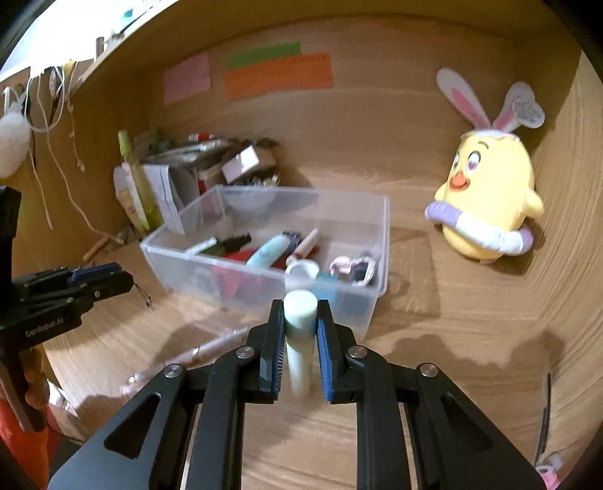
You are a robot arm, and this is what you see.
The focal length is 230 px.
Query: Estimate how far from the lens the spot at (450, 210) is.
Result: 22.5 cm
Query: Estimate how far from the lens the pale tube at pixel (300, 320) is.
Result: 10.4 cm
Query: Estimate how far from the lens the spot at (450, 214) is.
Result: 22.4 cm
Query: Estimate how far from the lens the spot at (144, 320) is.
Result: 23.4 cm
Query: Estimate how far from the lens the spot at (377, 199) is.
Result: 26.9 cm
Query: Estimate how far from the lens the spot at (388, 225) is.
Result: 21.4 cm
